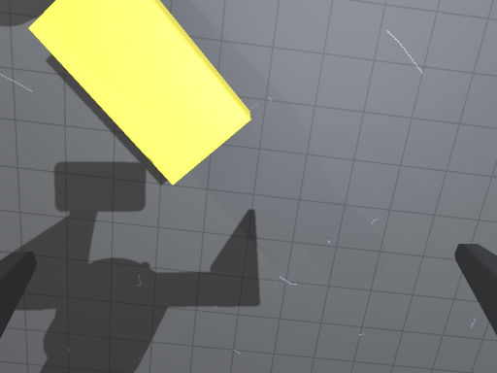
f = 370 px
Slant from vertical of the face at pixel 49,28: 90°
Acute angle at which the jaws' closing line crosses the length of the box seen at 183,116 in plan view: 51°
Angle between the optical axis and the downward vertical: 16°
